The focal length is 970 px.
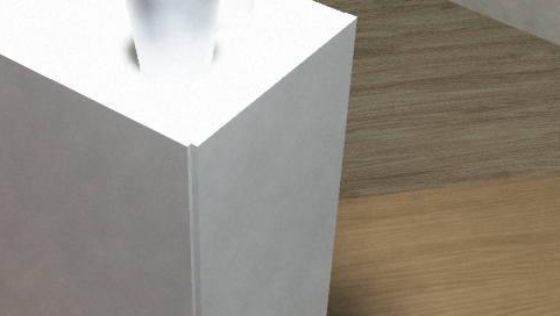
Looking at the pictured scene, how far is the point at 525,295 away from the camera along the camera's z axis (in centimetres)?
130.5

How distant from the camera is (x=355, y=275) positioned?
1321 millimetres

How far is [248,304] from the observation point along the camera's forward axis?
79.4cm

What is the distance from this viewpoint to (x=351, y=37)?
2.466 ft

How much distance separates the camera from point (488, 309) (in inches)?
50.55

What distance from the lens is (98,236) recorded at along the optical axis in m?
0.747

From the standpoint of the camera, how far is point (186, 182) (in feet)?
2.106

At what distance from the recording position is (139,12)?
0.628m

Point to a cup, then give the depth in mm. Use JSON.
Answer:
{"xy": [172, 15], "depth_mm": 622}
